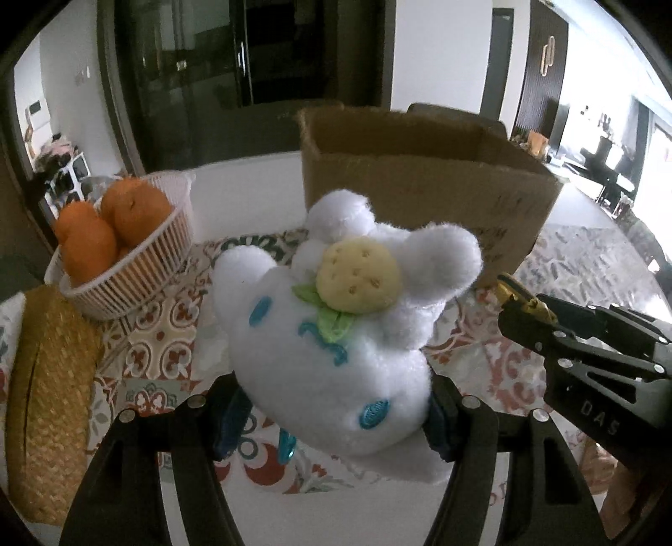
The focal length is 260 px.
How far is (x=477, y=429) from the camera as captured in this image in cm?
6.0

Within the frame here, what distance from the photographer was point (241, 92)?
1013mm

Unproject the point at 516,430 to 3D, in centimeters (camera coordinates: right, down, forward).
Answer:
(6.1, 4.8, 6.0)

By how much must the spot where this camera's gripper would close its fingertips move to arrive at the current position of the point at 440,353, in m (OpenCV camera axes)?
(0.099, 0.028, 0.087)

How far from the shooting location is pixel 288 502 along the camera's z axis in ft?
0.454

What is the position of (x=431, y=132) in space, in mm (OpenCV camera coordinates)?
(116, -181, 249)

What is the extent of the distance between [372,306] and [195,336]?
0.725 ft

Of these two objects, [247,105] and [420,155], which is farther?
[247,105]

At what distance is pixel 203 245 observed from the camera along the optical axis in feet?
1.036

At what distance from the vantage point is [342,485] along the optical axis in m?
0.148

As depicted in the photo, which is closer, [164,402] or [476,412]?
[476,412]

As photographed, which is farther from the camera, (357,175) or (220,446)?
(357,175)

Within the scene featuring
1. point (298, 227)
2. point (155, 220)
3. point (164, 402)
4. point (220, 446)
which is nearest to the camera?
point (220, 446)

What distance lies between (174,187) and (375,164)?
332 mm

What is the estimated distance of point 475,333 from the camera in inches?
9.04

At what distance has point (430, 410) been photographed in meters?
0.078

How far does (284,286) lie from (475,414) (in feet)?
0.251

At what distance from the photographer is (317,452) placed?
0.545 ft

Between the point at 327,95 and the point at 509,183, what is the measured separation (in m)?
1.484

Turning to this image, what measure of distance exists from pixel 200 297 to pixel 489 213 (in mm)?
295

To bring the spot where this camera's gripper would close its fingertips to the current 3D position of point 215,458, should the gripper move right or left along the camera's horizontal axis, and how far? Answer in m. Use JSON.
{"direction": "left", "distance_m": 0.035}

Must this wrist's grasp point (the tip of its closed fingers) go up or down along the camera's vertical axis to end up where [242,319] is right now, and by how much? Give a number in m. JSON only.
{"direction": "up", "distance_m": 0.023}

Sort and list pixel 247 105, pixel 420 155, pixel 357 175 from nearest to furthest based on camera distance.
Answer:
1. pixel 357 175
2. pixel 420 155
3. pixel 247 105

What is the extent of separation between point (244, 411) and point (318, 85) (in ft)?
5.250

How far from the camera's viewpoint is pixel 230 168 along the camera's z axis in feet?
1.567

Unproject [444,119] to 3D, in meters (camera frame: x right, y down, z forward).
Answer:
(0.132, -0.196, 0.239)

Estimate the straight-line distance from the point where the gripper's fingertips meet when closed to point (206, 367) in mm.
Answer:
145
